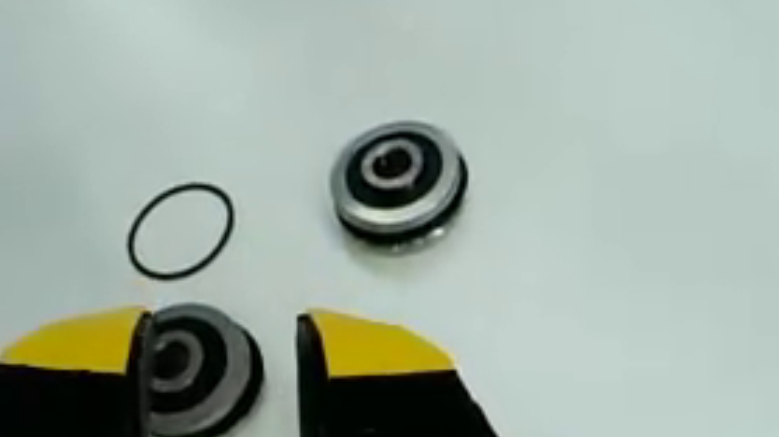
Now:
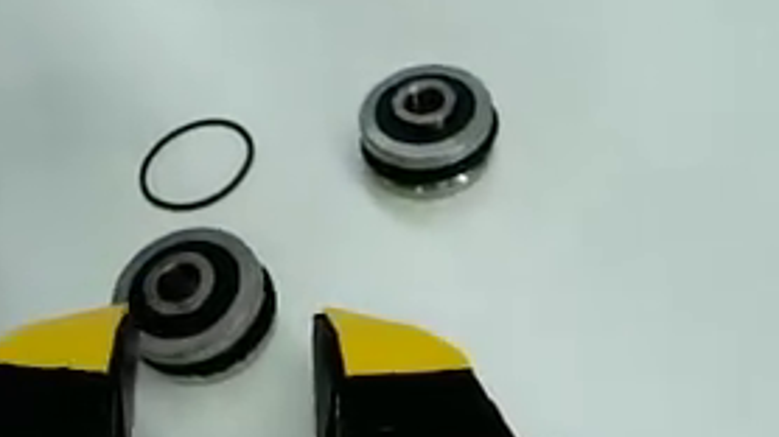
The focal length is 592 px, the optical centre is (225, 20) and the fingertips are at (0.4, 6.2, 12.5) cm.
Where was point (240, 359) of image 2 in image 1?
[233, 425]
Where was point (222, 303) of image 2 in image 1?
[213, 378]
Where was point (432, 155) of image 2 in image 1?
[405, 218]
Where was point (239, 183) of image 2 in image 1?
[222, 249]
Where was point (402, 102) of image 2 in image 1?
[371, 165]
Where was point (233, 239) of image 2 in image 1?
[219, 314]
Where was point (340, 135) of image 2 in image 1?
[317, 194]
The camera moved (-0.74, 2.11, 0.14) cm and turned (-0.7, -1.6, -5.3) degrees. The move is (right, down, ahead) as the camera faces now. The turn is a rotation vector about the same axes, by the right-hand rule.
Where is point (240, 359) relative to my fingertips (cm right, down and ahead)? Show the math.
Same point in image 1: (233, 425)
Lens distortion: too large to triangulate
Estimated depth ≈ 13.0 cm
Right of the camera ≈ 0.4 cm
Down from the camera ≈ 8.4 cm
From the fingertips = (right, down, depth) − fingertips = (0.4, 8.4, 13.0) − (0.4, 6.2, 12.5) = (0.0, 2.2, 0.5) cm
Is that point where the fingertips would close? no
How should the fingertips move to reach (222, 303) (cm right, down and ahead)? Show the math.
Same point in image 1: (213, 378)
Lens distortion: too large to triangulate
Estimated depth ≈ 13.4 cm
Right of the camera ≈ -0.1 cm
Down from the camera ≈ 7.0 cm
From the fingertips = (right, down, depth) − fingertips = (-0.1, 7.0, 13.4) − (0.4, 6.2, 12.5) = (-0.5, 0.8, 0.9) cm
Is that point where the fingertips would close? maybe
